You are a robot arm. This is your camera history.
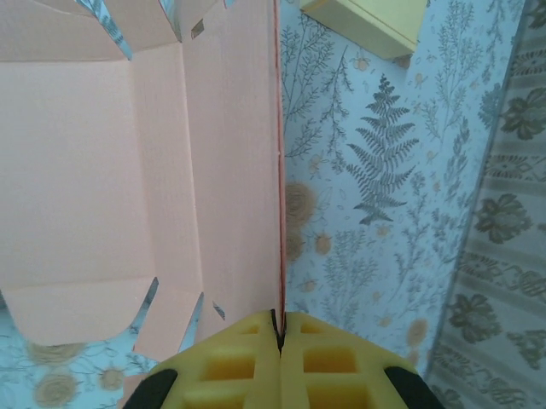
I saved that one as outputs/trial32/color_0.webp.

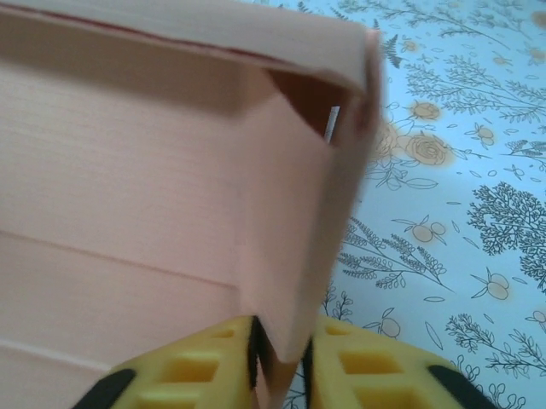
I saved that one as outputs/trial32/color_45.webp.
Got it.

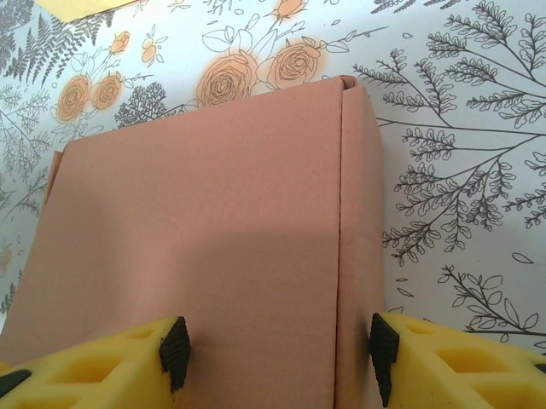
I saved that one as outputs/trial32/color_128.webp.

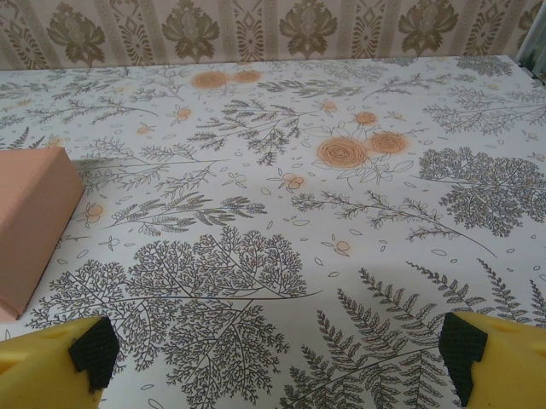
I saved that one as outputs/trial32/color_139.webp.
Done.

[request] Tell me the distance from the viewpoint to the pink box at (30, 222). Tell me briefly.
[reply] Looks like 19.3 centimetres.
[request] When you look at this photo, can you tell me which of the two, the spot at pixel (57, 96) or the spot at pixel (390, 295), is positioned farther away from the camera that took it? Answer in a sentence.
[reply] I'd go with the spot at pixel (57, 96).
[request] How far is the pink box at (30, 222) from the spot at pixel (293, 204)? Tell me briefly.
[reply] Best guess: 16.3 centimetres.
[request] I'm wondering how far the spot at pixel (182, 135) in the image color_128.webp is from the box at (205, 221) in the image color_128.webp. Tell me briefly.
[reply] Around 3.8 centimetres.
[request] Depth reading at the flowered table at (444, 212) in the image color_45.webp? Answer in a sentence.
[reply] The depth is 20.3 centimetres.
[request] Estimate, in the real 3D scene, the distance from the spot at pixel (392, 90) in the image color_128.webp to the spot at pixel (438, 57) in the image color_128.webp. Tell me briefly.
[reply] roughly 2.1 centimetres
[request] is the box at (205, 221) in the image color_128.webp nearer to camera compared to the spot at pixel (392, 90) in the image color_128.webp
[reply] yes
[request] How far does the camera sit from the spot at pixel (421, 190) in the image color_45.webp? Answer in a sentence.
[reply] I'd say 21.0 centimetres.
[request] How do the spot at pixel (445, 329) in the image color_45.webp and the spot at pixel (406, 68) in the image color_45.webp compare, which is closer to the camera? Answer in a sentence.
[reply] The spot at pixel (445, 329) in the image color_45.webp is in front.
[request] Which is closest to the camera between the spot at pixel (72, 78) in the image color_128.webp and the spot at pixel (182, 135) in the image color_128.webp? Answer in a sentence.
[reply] Pretty sure it's the spot at pixel (182, 135) in the image color_128.webp.
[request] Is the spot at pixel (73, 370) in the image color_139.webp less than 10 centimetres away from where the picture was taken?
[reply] yes
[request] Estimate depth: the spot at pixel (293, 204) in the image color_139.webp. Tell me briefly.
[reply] 23.6 centimetres from the camera.
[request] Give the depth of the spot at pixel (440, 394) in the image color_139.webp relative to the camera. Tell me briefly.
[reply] About 15.3 centimetres from the camera.
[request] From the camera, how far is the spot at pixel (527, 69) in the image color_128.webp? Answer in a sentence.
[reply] The spot at pixel (527, 69) in the image color_128.webp sits about 11.7 centimetres away.
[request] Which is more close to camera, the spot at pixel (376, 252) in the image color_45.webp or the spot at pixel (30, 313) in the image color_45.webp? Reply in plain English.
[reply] The spot at pixel (30, 313) in the image color_45.webp, it seems.
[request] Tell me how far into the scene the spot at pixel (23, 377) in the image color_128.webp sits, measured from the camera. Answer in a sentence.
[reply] Its depth is about 6.1 centimetres.
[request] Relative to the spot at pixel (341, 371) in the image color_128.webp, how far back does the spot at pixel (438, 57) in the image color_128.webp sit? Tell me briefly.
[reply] Just about 5.2 centimetres.
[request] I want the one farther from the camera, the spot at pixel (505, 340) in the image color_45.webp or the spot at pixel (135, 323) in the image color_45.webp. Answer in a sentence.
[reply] The farther one is the spot at pixel (505, 340) in the image color_45.webp.
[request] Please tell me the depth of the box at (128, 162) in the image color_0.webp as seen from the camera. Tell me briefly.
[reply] About 20.6 centimetres.
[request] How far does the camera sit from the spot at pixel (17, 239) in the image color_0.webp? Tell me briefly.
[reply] Around 19.8 centimetres.
